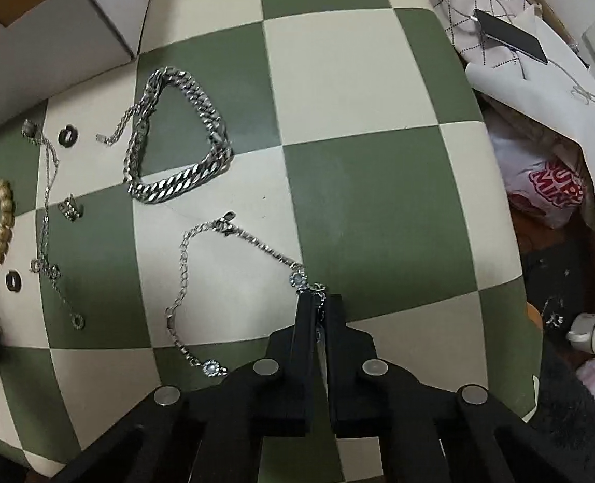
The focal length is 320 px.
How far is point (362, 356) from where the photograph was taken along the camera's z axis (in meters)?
0.088

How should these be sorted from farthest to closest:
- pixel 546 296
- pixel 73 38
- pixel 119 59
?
pixel 546 296
pixel 119 59
pixel 73 38

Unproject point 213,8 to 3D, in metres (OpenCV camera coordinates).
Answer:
(-0.051, -0.133, 0.143)

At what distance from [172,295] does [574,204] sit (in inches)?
22.16

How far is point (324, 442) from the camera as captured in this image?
120 millimetres

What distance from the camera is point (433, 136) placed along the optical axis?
0.130m

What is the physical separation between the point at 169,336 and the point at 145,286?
0.080ft

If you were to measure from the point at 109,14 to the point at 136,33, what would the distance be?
0.108 ft

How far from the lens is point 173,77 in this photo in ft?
0.456

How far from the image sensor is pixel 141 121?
0.453 ft

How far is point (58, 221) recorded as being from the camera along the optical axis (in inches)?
5.37

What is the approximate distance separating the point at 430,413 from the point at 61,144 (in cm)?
20.6

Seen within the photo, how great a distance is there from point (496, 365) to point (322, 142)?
5.12 inches

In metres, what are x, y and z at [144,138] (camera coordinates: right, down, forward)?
(-0.075, -0.049, 0.137)

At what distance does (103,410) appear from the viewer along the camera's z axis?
126 mm

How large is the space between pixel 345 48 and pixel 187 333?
15.2cm

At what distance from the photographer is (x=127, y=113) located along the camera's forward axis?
0.138 metres

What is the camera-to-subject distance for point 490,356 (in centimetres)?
12.0

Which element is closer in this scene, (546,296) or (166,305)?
(166,305)

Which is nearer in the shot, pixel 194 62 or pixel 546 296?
pixel 194 62

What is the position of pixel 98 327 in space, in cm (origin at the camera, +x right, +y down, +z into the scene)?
(-9.7, 4.3, 13.0)

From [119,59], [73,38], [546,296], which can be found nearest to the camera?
[73,38]
